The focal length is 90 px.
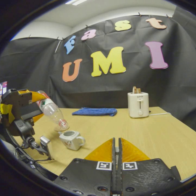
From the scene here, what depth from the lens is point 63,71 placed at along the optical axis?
106.3 centimetres

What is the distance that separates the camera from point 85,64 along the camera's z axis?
0.902 meters

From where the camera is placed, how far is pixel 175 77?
0.452 meters

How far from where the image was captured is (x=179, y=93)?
445 millimetres

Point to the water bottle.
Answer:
[52, 112]

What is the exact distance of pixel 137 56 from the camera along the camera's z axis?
0.607m

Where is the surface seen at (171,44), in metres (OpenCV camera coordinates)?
(0.584, -0.556, 0.390)

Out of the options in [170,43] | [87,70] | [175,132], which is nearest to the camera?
[175,132]

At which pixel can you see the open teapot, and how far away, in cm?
[71,139], 21.9 cm

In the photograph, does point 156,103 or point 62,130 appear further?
point 156,103

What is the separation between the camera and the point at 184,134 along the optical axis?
16.5 cm

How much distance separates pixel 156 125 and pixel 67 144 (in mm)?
388

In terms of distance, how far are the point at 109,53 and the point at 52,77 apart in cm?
88.1

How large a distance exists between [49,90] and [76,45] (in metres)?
0.827

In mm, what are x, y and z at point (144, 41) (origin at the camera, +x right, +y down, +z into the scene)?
(376, -598, 545)

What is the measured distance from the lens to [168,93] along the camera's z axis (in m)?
0.512

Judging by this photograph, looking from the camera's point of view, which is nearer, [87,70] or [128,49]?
[128,49]

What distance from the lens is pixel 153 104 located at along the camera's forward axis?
624 millimetres

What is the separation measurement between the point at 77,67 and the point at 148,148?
1.053 m

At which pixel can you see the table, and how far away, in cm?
(161, 136), 22.3 cm
